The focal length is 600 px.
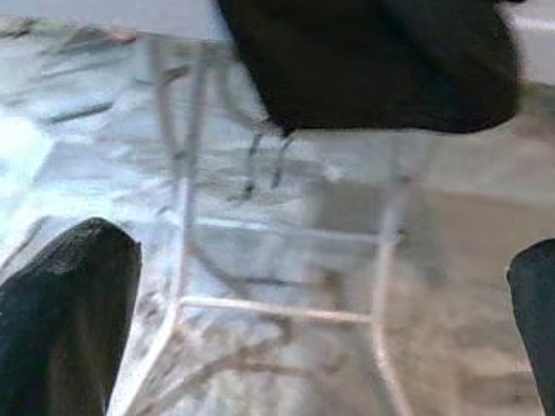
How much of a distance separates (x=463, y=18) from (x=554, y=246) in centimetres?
34.5

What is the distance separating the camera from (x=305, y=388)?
103.0 cm

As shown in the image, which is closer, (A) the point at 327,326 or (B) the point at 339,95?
(B) the point at 339,95

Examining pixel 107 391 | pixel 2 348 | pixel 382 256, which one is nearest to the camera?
pixel 2 348

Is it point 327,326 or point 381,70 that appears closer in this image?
point 381,70

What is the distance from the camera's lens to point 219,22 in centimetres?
44.2

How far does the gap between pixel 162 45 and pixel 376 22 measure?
0.447 meters

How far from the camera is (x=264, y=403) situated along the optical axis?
0.999m

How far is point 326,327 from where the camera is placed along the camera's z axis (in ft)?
3.778

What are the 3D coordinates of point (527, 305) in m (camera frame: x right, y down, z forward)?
(0.041, 0.016, 0.097)

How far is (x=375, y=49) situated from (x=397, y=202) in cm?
53.6

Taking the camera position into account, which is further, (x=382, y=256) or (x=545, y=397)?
(x=382, y=256)

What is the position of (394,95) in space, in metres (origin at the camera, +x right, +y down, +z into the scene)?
(0.082, -0.078, 0.421)

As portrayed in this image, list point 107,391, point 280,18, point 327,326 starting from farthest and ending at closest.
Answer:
point 327,326 → point 280,18 → point 107,391

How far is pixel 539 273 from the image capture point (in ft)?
0.306

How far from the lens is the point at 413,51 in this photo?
41.3 cm

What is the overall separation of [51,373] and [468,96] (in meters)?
0.388

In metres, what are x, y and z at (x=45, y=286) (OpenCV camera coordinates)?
(-0.028, 0.010, 0.071)

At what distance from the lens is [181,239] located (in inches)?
38.07

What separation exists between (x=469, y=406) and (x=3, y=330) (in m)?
1.083

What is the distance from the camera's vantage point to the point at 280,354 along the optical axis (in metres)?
1.091

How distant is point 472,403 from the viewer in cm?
102.8
